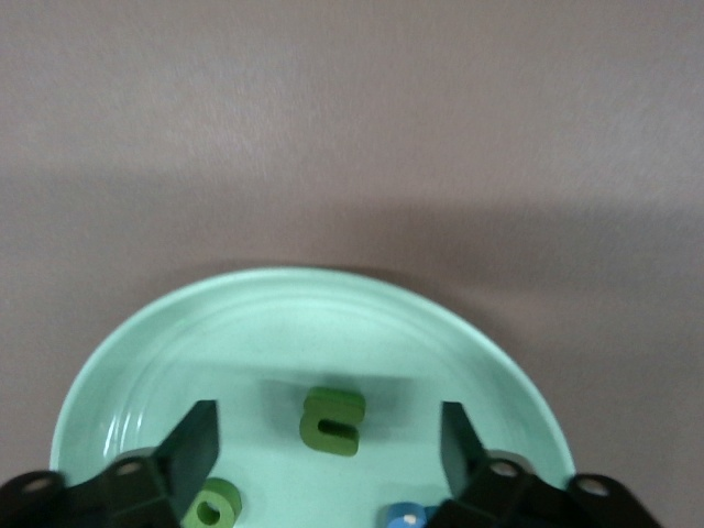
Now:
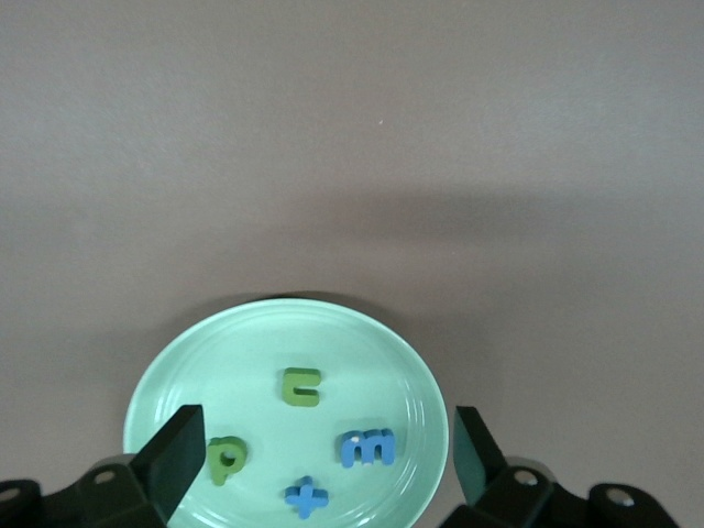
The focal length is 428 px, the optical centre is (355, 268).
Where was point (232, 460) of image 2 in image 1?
[217, 515]
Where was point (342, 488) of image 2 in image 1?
out of view
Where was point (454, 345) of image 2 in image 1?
[595, 389]
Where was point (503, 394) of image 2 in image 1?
[671, 484]
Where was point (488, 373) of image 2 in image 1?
[650, 444]
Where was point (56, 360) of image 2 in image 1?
out of view
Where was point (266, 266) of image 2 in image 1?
[297, 219]
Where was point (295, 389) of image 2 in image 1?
[322, 424]
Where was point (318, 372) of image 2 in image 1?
[362, 400]
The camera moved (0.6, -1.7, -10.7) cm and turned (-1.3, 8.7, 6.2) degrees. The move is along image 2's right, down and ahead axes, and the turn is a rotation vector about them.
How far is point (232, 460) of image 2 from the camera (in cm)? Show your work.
In image 1: (217, 515)
Lens distortion: small
With the camera's turn undone = (217, 515) rotated by (1.3, -8.7, -6.2) degrees = (173, 534)
Disparity in y = 534 - 460 = 74 px
Pixels from centre = 534 - 268 = 266 px
Depth = (focal length × move down - pixels from centre × move ahead) / disparity = (428 × (-1.7) - 266 × (-10.7)) / 74 = (-727.6 - (-2846.2)) / 74 = 2118.6 / 74 = 28.6 cm
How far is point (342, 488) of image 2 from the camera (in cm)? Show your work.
In image 1: out of view, so can't triangulate
Depth by eye ≈ 29.6 cm
